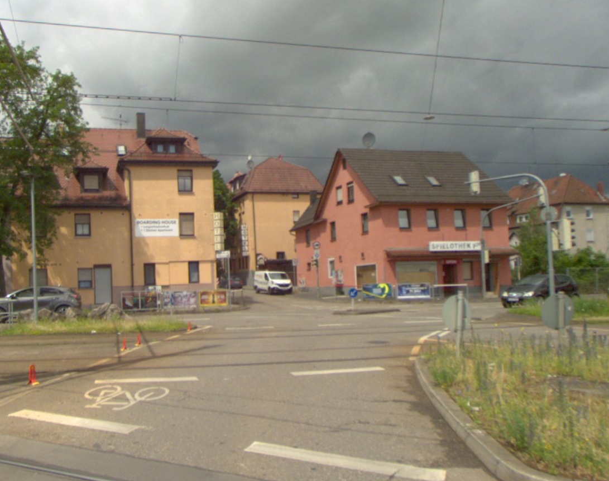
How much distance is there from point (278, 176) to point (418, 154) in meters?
22.3

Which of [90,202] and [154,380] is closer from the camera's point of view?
[154,380]

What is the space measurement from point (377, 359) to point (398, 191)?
26.5 m

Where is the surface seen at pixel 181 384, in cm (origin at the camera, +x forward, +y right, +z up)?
(733, -187, -216)

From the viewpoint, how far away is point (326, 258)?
1648 inches

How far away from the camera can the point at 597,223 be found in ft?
246

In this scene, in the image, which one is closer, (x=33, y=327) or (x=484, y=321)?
(x=33, y=327)

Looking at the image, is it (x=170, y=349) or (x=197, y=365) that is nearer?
(x=197, y=365)

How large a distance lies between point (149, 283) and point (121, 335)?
14479 mm

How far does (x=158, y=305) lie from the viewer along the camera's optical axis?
24.5 meters

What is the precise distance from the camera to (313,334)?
14.8 metres

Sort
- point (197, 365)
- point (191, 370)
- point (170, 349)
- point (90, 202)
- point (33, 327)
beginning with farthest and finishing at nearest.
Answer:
1. point (90, 202)
2. point (33, 327)
3. point (170, 349)
4. point (197, 365)
5. point (191, 370)

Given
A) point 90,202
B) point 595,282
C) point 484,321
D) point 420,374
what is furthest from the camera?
point 595,282

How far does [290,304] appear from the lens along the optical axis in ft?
104

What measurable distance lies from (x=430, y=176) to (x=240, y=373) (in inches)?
1278

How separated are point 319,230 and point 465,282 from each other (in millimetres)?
11943

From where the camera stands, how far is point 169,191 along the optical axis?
2877cm

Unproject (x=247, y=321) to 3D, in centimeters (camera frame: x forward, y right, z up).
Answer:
(1909, -227, -308)

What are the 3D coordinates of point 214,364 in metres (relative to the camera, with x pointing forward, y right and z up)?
(9.35, -1.74, -2.33)

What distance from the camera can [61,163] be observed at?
989 inches

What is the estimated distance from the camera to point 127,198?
91.0ft

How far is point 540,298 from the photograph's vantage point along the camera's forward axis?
82.8ft

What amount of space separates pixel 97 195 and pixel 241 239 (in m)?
33.3
